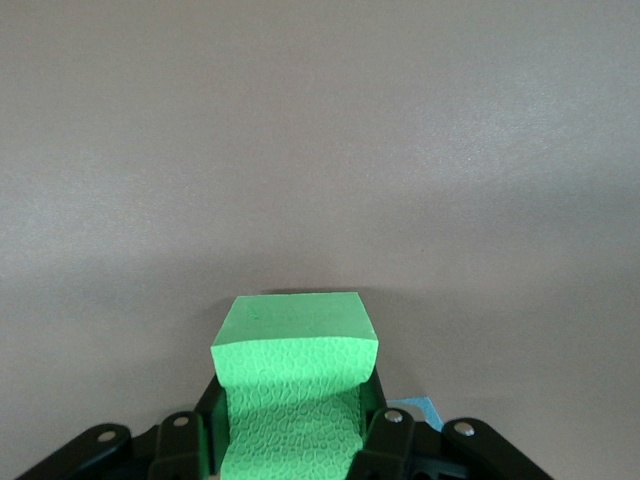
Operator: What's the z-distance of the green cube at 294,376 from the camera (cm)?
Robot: Maybe 13.3 cm.
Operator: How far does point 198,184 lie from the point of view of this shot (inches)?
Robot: It's 8.1 in away.
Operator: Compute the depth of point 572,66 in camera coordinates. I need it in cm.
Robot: It's 19.8 cm away.
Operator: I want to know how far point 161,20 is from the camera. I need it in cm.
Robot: Its depth is about 20.0 cm.
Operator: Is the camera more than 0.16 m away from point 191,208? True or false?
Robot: true
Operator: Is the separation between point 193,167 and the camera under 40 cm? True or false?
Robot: true
